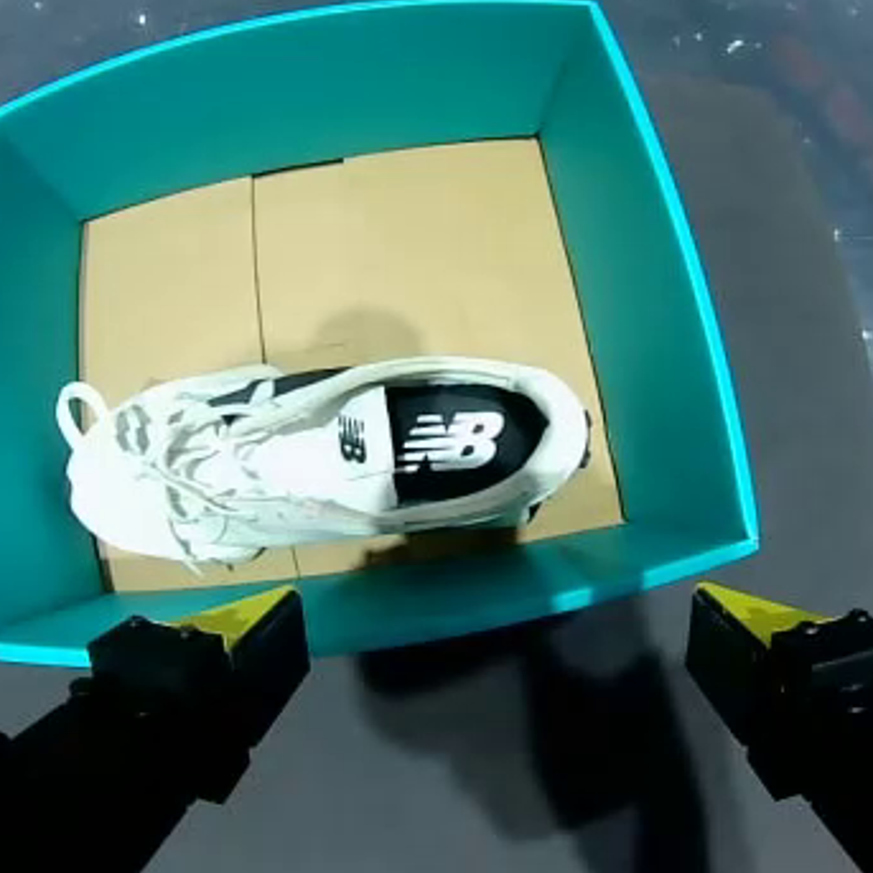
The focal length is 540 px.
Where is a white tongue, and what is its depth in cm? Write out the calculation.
Location: (342, 459)
Edges: (320, 427), (362, 511)
Size in the image = sqrt((362 - 320)^2 + (511 - 427)^2) = 94 px
Real size: about 4.1 cm
Depth = focal length * real size / size in the image = 540 * 4.1 / 94 = 23.6 cm
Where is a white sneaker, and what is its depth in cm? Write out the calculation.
Location: (222, 467)
Edges: (318, 374), (332, 538)
Size in the image = sqrt((332 - 318)^2 + (538 - 374)^2) = 165 px
Real size: about 7.3 cm
Depth = focal length * real size / size in the image = 540 * 7.3 / 165 = 23.9 cm
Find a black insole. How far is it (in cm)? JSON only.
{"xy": [461, 439], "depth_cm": 28.0}
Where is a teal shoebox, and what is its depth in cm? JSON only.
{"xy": [319, 85], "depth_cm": 26.6}
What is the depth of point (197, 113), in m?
0.253
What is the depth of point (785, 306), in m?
0.397
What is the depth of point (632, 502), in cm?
32.5
